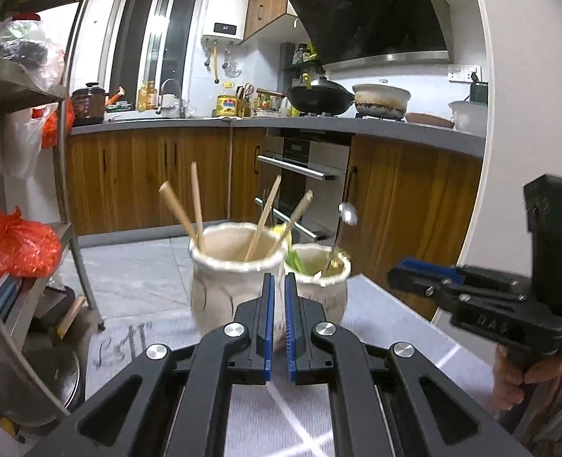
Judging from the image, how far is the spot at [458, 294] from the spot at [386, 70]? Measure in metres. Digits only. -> 1.365
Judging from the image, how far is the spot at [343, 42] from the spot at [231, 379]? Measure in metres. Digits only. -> 1.546
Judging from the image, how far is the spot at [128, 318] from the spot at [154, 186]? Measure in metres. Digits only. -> 0.853
